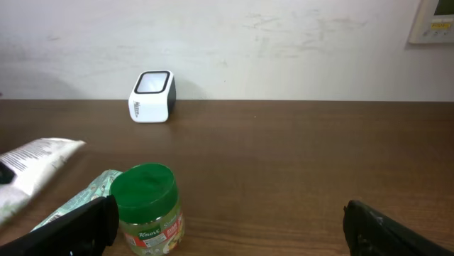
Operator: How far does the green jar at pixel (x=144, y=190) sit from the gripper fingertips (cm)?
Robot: 15.8 cm
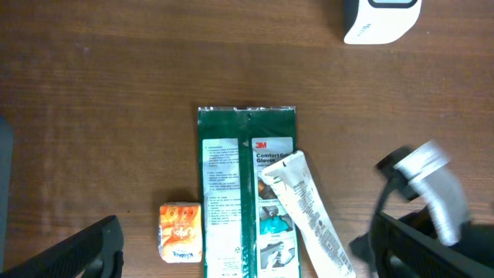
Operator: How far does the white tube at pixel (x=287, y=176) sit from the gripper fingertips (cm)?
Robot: 26.7 cm
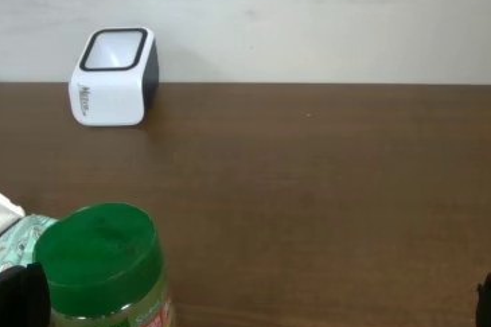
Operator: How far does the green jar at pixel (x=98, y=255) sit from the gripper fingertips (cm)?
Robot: 15.8 cm
